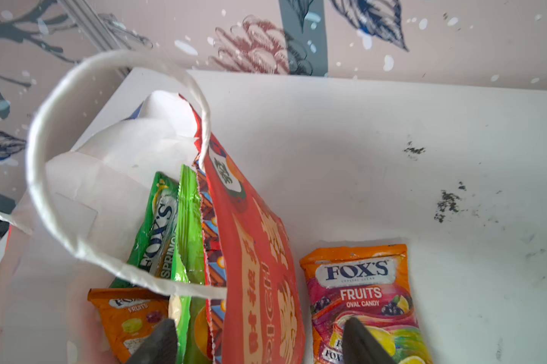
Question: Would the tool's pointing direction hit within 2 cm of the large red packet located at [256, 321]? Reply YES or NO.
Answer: NO

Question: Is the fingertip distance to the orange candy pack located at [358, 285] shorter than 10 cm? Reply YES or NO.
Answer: NO

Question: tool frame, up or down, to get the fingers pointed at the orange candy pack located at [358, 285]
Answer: Go down.

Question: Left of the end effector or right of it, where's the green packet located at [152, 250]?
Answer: For the green packet located at [152, 250], it's left.

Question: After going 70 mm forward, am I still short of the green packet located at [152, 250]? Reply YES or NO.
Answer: YES

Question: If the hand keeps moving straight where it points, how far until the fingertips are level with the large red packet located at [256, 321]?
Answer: 0.035 m forward.

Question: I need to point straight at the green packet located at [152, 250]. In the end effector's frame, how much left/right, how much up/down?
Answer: The gripper should go 0.110 m left and 0.093 m down.

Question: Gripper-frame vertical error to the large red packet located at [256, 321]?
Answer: It's 0.043 m down.

